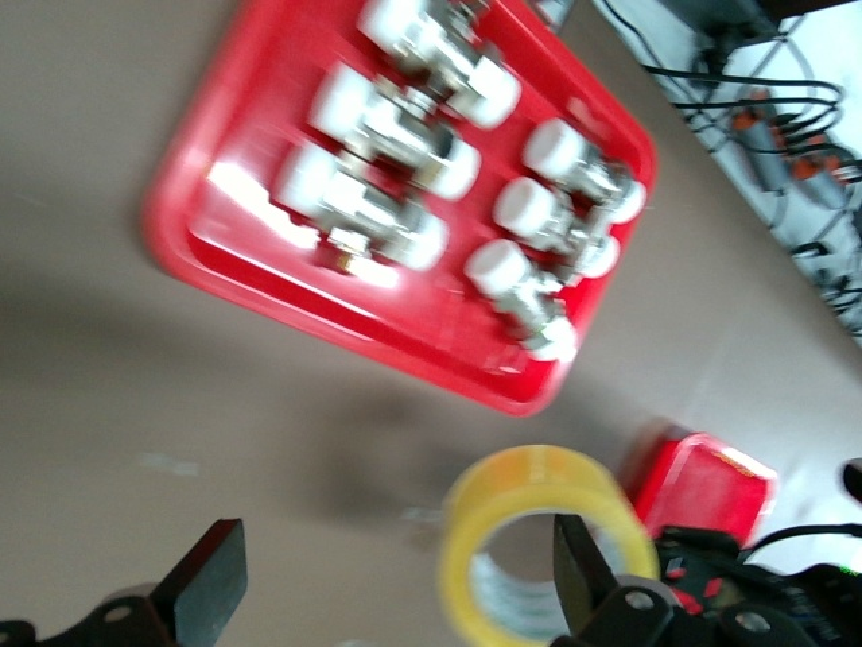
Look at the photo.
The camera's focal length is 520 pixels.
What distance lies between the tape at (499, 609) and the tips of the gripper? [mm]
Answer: 159 mm
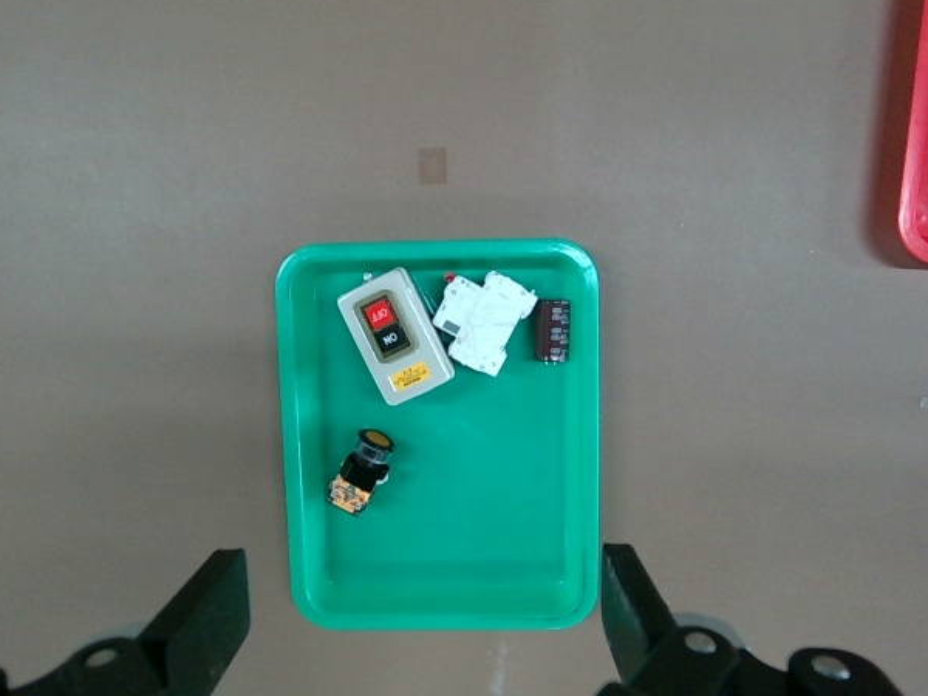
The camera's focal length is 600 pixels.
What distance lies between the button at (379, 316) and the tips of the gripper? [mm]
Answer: 312 mm
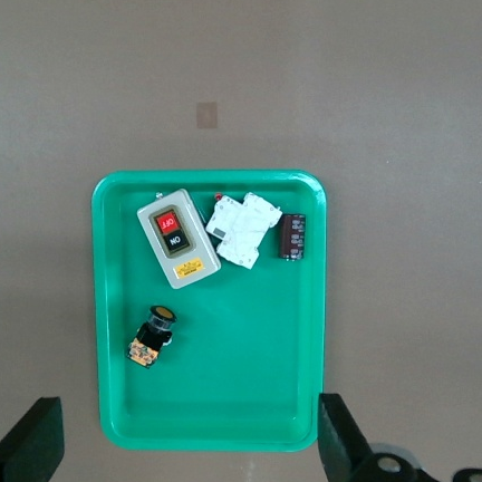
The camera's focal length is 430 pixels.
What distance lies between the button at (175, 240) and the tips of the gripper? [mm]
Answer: 306 mm
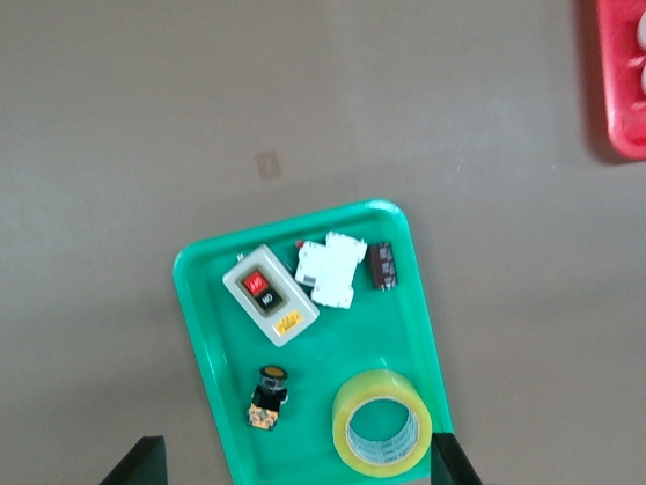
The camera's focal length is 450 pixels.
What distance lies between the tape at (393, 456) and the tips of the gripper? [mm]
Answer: 385 mm
